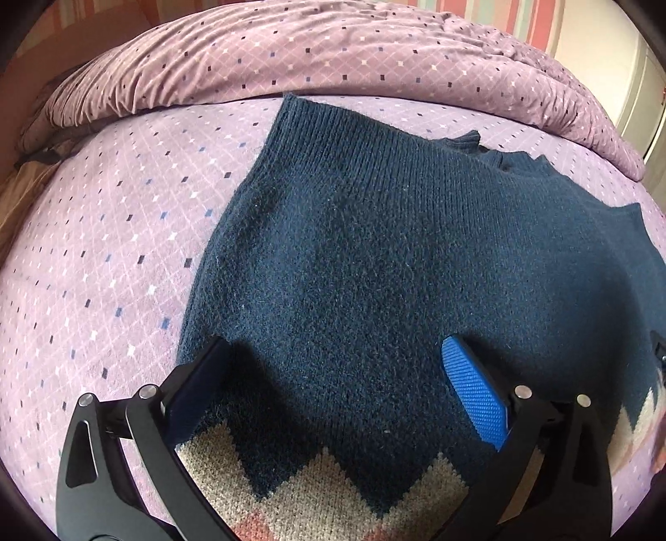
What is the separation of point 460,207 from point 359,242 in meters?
0.073

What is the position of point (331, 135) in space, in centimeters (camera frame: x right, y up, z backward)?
(-0.1, 8.3, -14.7)

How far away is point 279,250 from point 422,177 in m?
0.098

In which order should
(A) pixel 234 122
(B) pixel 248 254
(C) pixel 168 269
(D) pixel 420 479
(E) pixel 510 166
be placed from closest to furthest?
(D) pixel 420 479 < (B) pixel 248 254 < (C) pixel 168 269 < (E) pixel 510 166 < (A) pixel 234 122

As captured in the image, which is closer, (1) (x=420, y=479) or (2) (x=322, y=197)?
(1) (x=420, y=479)

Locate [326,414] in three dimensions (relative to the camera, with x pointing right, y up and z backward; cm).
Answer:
(-0.2, -5.7, -8.8)

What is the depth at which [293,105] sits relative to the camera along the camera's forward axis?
0.146 metres

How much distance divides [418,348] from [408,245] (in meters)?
0.050

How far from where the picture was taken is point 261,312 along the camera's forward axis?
0.105m

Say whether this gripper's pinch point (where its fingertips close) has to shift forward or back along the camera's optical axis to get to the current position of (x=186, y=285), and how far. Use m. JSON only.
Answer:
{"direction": "forward", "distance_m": 0.029}

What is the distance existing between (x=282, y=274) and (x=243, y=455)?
8.1 cm

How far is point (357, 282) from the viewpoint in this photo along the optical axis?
0.361 ft

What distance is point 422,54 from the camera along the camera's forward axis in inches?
10.53

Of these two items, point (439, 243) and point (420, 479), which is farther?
point (439, 243)

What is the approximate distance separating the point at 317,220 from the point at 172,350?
122 mm

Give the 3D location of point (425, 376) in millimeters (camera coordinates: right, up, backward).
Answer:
(39, -45, -95)

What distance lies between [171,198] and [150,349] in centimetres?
14.8

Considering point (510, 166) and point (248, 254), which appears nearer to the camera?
point (248, 254)

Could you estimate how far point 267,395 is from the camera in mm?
92

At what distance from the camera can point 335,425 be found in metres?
0.086

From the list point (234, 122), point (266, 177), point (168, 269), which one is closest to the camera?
point (266, 177)

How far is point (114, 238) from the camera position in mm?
186

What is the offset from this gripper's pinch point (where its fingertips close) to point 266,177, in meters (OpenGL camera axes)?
(-0.038, 0.087, -0.009)

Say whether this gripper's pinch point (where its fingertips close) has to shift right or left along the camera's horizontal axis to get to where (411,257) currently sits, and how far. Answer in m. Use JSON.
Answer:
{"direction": "right", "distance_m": 0.038}

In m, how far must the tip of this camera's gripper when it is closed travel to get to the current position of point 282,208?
0.070

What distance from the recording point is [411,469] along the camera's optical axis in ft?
0.249

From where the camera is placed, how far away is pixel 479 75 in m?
0.273
